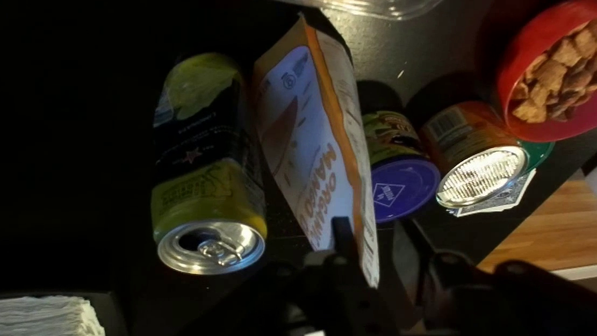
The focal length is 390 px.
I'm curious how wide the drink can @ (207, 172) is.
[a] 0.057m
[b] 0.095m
a
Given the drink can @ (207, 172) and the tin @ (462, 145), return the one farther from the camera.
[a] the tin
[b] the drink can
a
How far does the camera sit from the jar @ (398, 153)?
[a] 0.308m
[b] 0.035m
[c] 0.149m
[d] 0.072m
a
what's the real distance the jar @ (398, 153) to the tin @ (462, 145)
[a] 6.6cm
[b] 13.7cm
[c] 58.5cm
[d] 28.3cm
a
